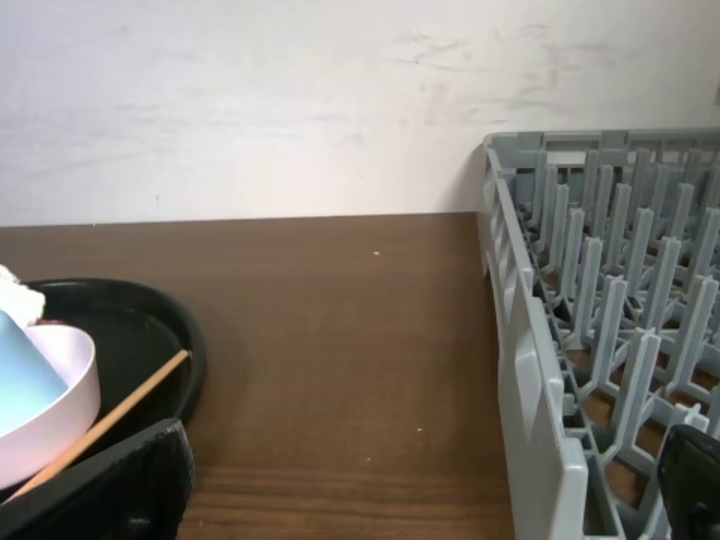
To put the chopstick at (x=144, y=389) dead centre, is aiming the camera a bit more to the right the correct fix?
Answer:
no
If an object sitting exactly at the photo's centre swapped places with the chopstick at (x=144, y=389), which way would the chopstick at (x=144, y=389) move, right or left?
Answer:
right
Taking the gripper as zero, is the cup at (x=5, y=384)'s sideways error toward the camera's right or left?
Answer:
left
